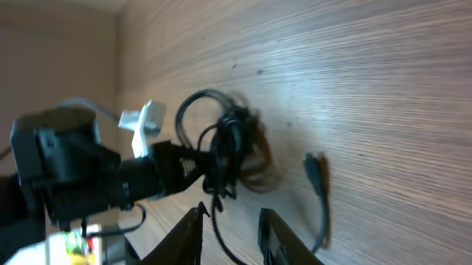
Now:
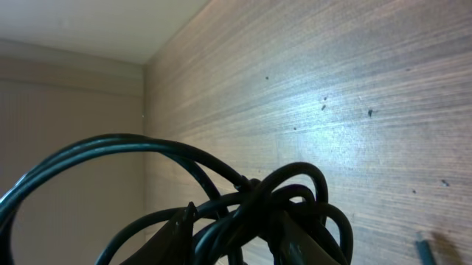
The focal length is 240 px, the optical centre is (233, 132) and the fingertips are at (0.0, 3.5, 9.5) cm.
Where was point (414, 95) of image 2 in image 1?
[283, 59]
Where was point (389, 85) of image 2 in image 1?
[271, 51]
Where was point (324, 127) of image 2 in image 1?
[233, 82]
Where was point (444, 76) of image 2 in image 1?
[297, 47]
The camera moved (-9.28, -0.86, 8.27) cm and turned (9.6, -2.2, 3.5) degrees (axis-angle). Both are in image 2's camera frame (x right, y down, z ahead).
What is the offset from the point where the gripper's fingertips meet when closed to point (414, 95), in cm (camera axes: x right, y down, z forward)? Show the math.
Match in image 1: (283, 59)
Lens distortion: small
With the camera's turn undone = (283, 59) rotated by (-9.6, 2.2, -3.5) degrees = (287, 98)
Parallax in x = 287 − 414 = -127 px
Pixels from centre = 287 − 233 = 54 px
Depth = (focal length × move right − pixels from centre × move ahead) ÷ parallax = (240 × (-9.28) − 54 × 8.27) ÷ (-127) = (-2227.2 − 446.58) ÷ (-127) = -2673.78 ÷ (-127) = 21.1 cm
Right of the camera ≈ 16.2 cm
Down from the camera ≈ -3.3 cm
From the fingertips = (right, down, depth) − fingertips = (16.2, -3.3, 21.1) − (0.0, 3.5, 9.5) = (16.2, -6.8, 11.6) cm
Between the fingers? no
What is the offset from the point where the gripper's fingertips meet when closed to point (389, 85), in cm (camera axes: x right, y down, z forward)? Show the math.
Match in image 1: (271, 51)
Lens distortion: small
With the camera's turn undone = (271, 51) rotated by (-9.6, 2.2, -3.5) degrees = (275, 91)
Parallax in x = 275 − 389 = -114 px
Pixels from centre = 275 − 233 = 42 px
Depth = (focal length × move right − pixels from centre × move ahead) ÷ parallax = (240 × (-9.28) − 42 × 8.27) ÷ (-114) = (-2227.2 − 347.34) ÷ (-114) = -2574.54 ÷ (-114) = 22.6 cm
Right of the camera ≈ 14.9 cm
Down from the camera ≈ -4.4 cm
From the fingertips = (right, down, depth) − fingertips = (14.9, -4.4, 22.6) − (0.0, 3.5, 9.5) = (14.9, -7.9, 13.1) cm
Between the fingers? no
